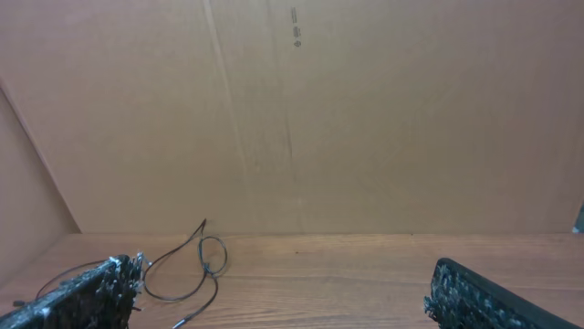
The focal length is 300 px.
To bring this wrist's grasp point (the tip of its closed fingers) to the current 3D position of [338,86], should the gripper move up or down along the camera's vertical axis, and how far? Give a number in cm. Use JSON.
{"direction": "up", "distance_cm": 20.6}

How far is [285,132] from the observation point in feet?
2.422

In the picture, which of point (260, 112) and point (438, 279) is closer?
point (438, 279)

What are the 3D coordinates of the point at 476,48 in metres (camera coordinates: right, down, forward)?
(0.366, -0.223, 0.573)

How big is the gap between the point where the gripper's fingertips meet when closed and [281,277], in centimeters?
68.7

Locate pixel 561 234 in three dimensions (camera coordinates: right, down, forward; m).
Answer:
(0.658, 0.172, 0.709)

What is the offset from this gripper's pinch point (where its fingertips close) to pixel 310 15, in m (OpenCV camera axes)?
(0.044, -0.337, 0.511)

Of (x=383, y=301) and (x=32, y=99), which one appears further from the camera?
(x=32, y=99)

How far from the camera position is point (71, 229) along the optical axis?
107.8cm

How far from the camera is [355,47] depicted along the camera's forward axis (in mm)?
616

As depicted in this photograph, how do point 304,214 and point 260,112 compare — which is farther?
point 304,214

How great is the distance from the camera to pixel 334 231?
845 mm

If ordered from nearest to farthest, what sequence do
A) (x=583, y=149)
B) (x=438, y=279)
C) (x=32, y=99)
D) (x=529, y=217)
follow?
(x=438, y=279)
(x=583, y=149)
(x=529, y=217)
(x=32, y=99)

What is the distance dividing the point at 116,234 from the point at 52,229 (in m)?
0.223

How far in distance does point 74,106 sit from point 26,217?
0.432 metres

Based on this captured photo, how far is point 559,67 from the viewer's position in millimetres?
561

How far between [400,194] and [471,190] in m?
0.165

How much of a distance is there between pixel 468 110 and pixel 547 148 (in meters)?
0.195

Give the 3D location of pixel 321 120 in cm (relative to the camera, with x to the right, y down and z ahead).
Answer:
(7.7, -10.2, 70.6)

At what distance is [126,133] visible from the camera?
831mm

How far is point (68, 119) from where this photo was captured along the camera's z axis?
0.846m

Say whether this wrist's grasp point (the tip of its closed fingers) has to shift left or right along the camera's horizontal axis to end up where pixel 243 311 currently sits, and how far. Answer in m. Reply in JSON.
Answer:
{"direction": "left", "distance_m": 0.104}

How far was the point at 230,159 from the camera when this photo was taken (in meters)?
0.806

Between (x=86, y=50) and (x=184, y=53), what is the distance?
269mm

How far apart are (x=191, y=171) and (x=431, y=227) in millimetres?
676

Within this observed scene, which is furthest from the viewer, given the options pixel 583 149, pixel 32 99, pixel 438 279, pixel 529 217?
pixel 32 99

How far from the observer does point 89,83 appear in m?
0.778
